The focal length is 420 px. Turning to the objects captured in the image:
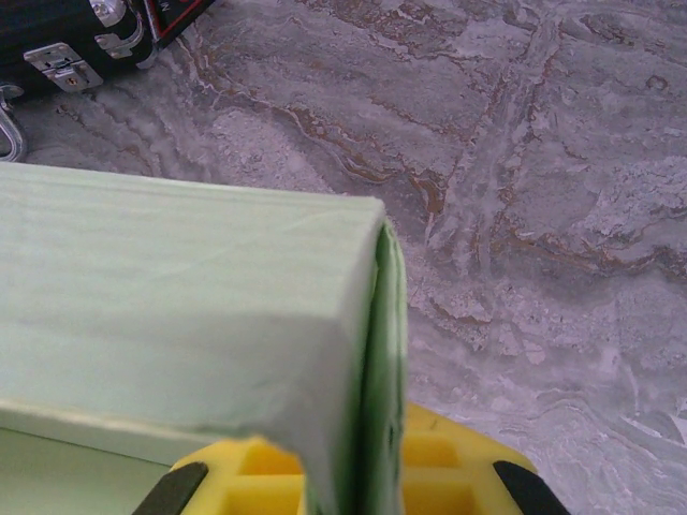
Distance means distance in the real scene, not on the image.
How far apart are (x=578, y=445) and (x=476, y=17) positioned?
29.5cm

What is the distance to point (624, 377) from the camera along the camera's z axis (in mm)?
259

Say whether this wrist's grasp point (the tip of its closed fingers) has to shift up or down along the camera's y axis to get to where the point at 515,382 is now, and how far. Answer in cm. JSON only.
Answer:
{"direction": "down", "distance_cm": 4.2}

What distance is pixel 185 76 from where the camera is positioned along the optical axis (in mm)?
295

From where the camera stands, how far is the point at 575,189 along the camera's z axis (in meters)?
0.278

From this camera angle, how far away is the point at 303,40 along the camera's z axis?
298mm

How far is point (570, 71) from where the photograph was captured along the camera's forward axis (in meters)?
0.291

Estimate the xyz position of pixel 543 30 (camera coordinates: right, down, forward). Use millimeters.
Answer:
(142, -163, 297)

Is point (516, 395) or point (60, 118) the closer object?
point (516, 395)

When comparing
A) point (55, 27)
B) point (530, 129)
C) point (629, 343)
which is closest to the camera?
point (55, 27)

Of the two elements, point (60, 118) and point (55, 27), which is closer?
point (55, 27)

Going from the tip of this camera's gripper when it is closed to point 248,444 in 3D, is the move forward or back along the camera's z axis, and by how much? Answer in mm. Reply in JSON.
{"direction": "back", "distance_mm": 24}

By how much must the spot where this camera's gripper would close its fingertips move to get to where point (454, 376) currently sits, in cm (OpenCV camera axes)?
(6.7, 3.8, 16.7)

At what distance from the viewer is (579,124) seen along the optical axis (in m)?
0.285

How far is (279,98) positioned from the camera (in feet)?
0.957

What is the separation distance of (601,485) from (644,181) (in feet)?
0.642

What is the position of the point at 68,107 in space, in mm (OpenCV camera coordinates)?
(-195, -106, 293)

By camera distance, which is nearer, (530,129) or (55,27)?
(55,27)

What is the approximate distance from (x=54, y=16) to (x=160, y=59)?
0.235ft

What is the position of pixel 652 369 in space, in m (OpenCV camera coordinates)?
(0.192, 0.070, 0.259)

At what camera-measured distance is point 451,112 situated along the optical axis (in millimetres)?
288

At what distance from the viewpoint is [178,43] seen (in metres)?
0.300

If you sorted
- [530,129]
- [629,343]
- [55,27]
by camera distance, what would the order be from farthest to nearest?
[530,129] → [629,343] → [55,27]

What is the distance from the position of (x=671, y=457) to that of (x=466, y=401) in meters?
0.126

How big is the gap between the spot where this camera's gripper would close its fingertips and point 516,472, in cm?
4.1

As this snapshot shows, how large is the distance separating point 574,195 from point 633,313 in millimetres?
84

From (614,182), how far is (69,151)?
1.222 ft
